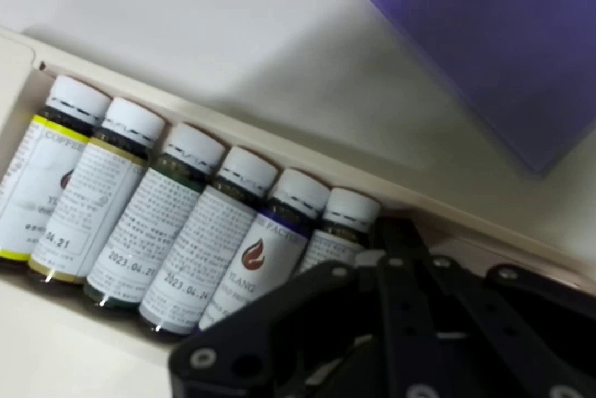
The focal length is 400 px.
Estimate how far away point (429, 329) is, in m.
0.09
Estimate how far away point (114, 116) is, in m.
0.16
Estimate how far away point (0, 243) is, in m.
0.15
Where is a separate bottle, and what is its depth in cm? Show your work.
Position in the image: (111, 166)
Endpoints: (46, 290), (142, 107)
Apparent span = sqrt((142 - 46)^2 + (290 - 107)^2) = 207 px
Physical span ≈ 7.9 cm
Distance = focal length * physical span / apparent span = 400 * 7.9 / 207 = 15.3 cm
